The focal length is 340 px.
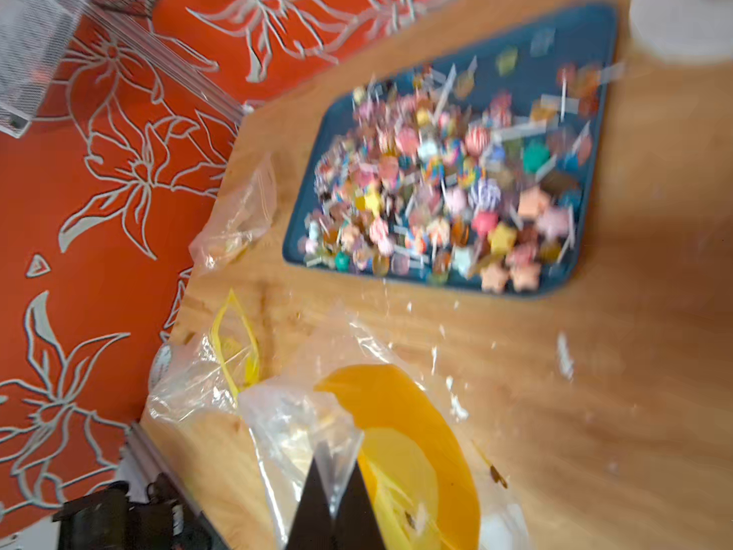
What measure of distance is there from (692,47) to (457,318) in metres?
0.26

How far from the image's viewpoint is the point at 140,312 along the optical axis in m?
0.71

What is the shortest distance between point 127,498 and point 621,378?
574 millimetres

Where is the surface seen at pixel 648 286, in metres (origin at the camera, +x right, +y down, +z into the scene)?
(0.191, 0.007, 0.249)

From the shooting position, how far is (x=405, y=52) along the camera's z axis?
0.50m

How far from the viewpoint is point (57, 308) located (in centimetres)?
60.1

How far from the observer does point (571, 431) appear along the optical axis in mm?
250

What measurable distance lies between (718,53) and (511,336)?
239 millimetres

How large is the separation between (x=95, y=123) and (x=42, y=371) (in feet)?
1.54

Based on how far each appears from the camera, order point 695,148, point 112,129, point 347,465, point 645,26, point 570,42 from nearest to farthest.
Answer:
point 347,465
point 695,148
point 645,26
point 570,42
point 112,129

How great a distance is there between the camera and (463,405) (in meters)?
0.30

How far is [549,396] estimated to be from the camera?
264 mm

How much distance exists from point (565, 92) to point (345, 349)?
1.054 ft

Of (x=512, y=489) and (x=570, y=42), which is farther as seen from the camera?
(x=570, y=42)

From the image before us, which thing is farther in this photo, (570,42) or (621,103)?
(570,42)

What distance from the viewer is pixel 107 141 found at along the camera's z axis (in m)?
0.65

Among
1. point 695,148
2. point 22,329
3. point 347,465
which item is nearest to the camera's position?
point 347,465

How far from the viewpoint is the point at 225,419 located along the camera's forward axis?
498mm

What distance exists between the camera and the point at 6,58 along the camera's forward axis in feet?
1.47

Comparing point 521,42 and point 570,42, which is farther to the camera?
point 521,42

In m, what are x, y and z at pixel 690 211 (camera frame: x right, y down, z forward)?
(0.217, -0.040, 0.248)

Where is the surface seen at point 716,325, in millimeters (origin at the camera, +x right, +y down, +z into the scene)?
(209, 28, 225)

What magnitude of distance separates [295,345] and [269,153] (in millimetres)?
377
